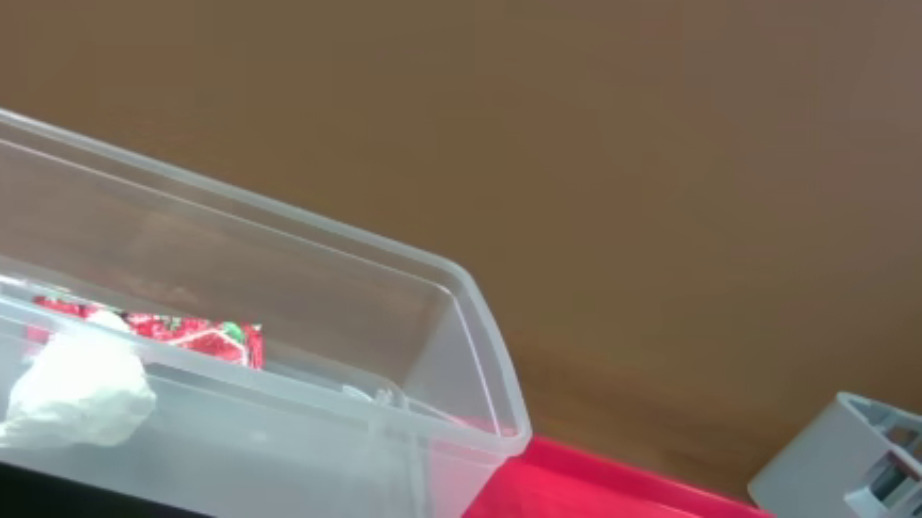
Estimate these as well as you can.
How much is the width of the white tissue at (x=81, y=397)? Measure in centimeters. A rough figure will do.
5 centimeters

